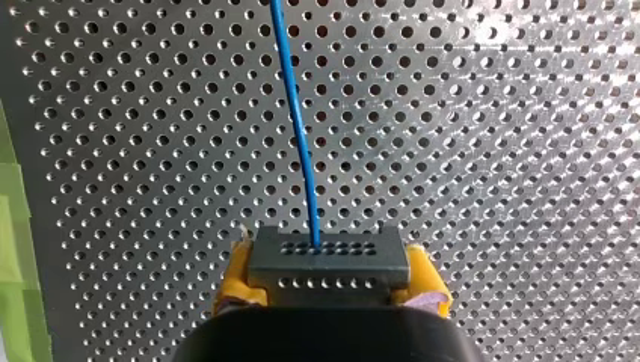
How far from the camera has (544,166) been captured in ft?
1.201

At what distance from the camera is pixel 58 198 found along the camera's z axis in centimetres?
36.7

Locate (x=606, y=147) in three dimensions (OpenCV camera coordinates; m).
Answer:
(0.223, -0.037, 0.358)

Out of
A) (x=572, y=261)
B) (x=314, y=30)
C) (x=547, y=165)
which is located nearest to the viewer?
(x=314, y=30)

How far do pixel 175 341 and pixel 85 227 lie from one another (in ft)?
0.437

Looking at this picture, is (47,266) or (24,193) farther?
(47,266)

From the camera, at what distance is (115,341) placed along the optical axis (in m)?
0.416

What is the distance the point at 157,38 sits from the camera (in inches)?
12.59

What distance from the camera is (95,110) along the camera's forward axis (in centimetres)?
33.8

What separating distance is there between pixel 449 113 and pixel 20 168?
1.090 ft

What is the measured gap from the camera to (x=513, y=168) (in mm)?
362

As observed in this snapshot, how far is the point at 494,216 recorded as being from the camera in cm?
37.8

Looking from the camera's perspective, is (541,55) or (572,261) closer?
(541,55)

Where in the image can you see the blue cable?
(298, 128)

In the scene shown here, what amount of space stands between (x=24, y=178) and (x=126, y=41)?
139 millimetres

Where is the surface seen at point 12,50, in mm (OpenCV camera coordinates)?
(-218, -101, 320)

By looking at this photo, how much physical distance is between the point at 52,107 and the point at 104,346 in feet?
0.718

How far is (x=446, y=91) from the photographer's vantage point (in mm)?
338

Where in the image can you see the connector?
[328, 261]
